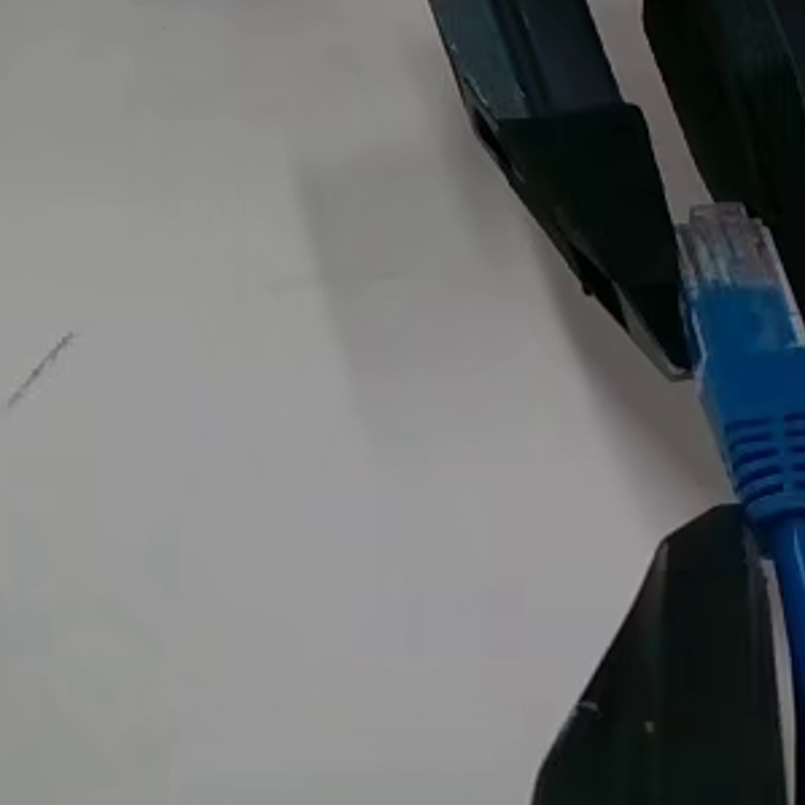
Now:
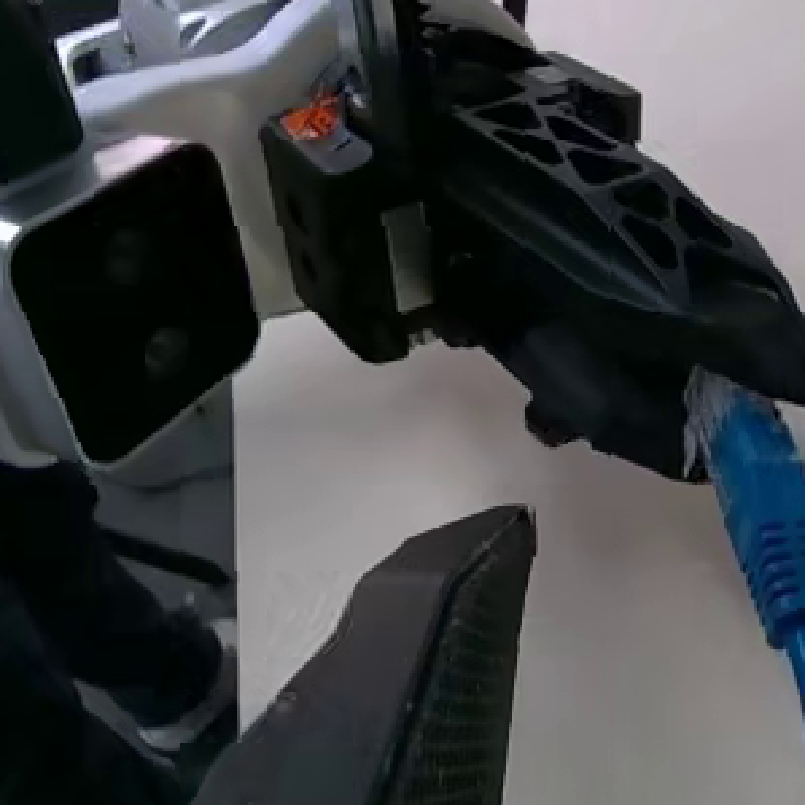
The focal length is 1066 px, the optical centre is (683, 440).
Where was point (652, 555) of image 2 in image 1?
[450, 255]
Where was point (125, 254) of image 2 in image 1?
out of view
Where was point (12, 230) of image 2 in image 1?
out of view
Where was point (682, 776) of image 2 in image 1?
[433, 543]
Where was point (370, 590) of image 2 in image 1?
on the gripper
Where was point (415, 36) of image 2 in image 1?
out of view
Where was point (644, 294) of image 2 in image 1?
moved
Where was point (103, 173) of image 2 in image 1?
out of view
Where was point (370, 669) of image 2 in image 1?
on the gripper
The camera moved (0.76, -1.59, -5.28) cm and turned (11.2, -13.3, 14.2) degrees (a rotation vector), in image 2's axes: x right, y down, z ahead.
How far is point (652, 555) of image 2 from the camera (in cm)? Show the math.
Same point in image 1: (450, 255)
Lens distortion: small
Without the rotation = (450, 255) rotated by (-11.2, 13.3, -14.2) degrees = (689, 496)
Parallax in y = 496 − 555 = -59 px
Pixels from centre = 496 − 440 = 56 px
Depth = (focal length × move down − pixels from centre × move ahead) / parallax = (1066 × (-1.59) − 56 × (-5.28)) / (-59) = (-1694.94 − (-295.68)) / (-59) = -1399.26 / (-59) = 23.7 cm
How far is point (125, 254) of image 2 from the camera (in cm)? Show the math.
Same point in image 1: out of view, so can't triangulate
Estimated depth ≈ 15.3 cm
